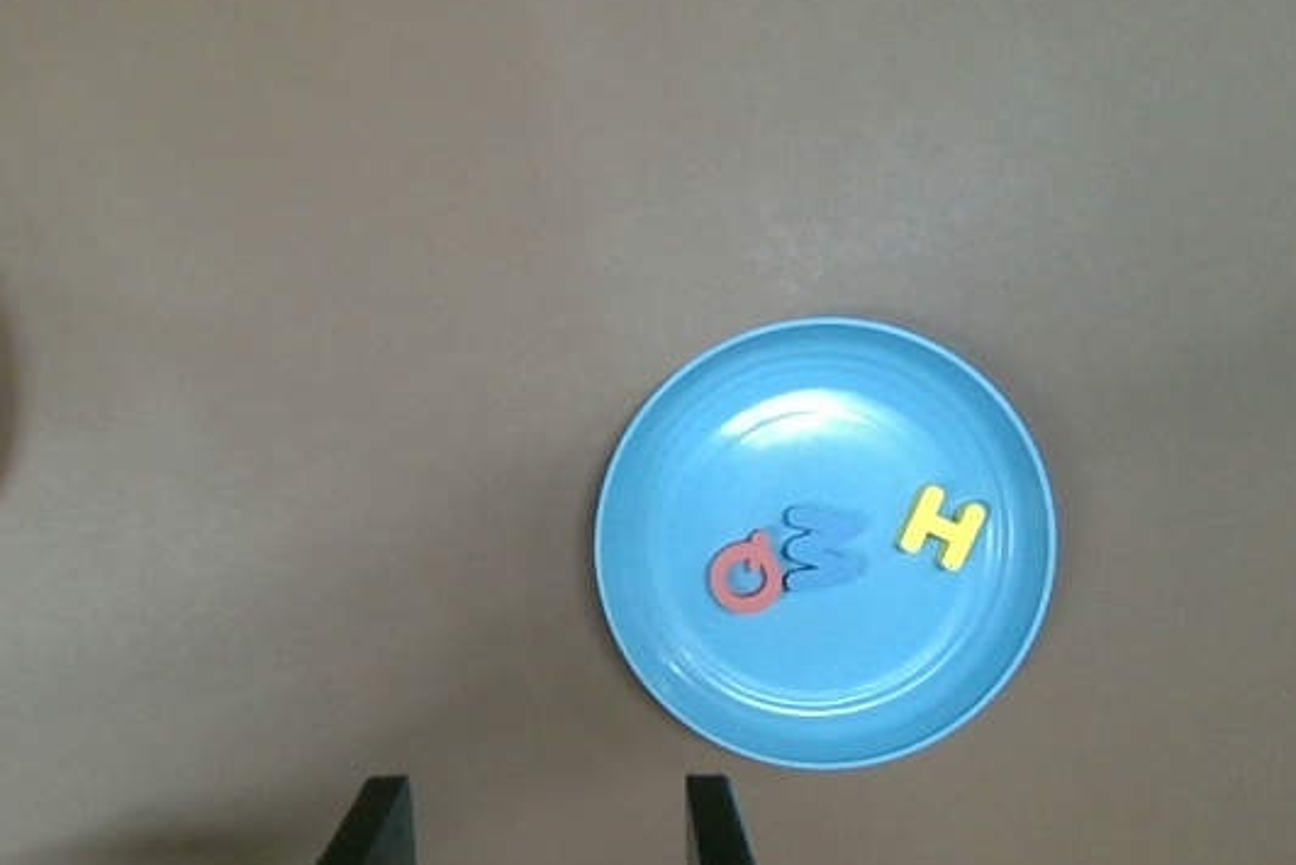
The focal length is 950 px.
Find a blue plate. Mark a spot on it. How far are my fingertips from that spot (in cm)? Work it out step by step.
Where the fingertips would meet: pixel (547, 817), depth ≈ 16.4 cm
Blue plate: pixel (829, 532), depth ≈ 42.3 cm
Ahead = object depth − fingertip depth = 42.3 − 16.4 = 25.9 cm
Right of the fingertips ≈ 10.9 cm
Down from the fingertips ≈ -3.4 cm
Distance = √(ahead² + right² + down²) = √(25.9² + 10.9² + (-3.4)²) = 28.3 cm
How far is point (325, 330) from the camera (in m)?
0.44
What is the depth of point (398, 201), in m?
0.43
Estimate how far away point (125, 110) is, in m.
0.44
